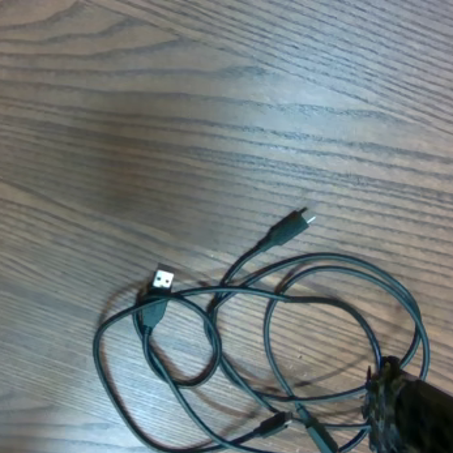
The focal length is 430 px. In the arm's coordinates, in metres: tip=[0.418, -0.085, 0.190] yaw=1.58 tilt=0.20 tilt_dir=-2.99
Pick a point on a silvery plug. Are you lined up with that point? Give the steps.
Silvery plug: at (162, 280)
Spot straight below the gripper: (178, 211)
Offset right in the picture: about -0.010 m
Offset up in the picture: about -0.048 m
Picture right, in the arm's axes = (cos(yaw), sin(yaw)) = (cos(1.58), sin(1.58)) = (-0.009, 1.000)
Picture up, in the arm's axes = (-sin(yaw), cos(yaw)) = (-1.000, -0.009)
Move = offset right * picture right + offset up * picture up = -0.010 * (-0.009, 1.000) + (-0.048) * (-1.000, -0.009) = (0.048, -0.010) m
Goal = tip + move = (0.418, -0.085) + (0.048, -0.010) = (0.466, -0.095) m
Distance to move = sqrt(0.048^2 + (-0.010)^2) = 0.049 m
Lined up (within 0.02 m)? 0.049 >= 0.02, so no
